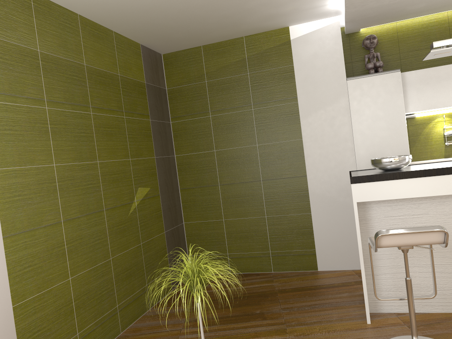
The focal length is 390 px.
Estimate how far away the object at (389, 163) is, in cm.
318.2
